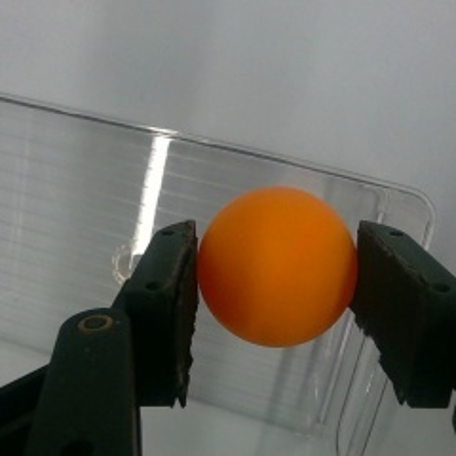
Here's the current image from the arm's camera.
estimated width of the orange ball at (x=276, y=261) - 3.5 cm
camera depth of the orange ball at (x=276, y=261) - 8.3 cm
